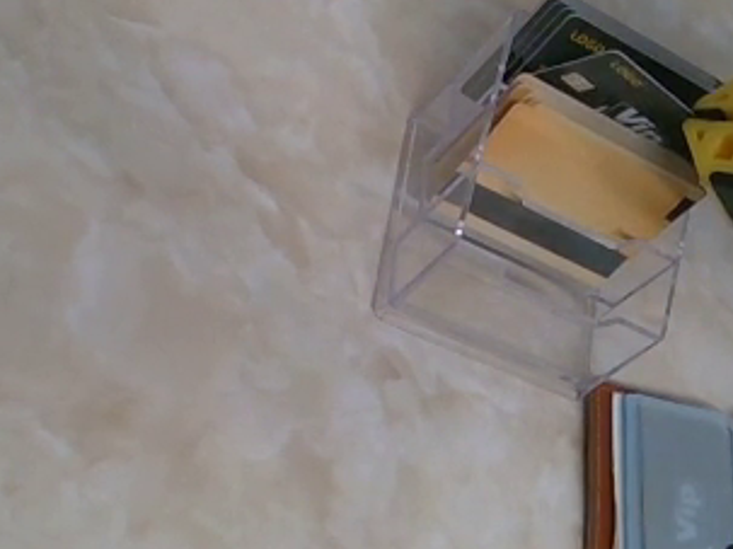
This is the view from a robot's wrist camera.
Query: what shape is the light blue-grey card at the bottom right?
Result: It looks like a flat rectangle, partly cut off by the edge of the photo.
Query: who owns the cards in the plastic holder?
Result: can't tell from the photo
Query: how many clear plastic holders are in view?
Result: just one
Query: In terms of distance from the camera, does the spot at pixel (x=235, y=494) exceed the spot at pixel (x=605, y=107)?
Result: No
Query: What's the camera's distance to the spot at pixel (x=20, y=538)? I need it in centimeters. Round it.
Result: Roughly 28 cm
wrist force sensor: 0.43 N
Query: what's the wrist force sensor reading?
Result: 0.43 N
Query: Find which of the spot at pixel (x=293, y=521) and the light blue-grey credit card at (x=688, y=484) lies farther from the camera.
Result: The light blue-grey credit card at (x=688, y=484)
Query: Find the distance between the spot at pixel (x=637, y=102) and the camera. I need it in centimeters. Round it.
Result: Roughly 39 cm
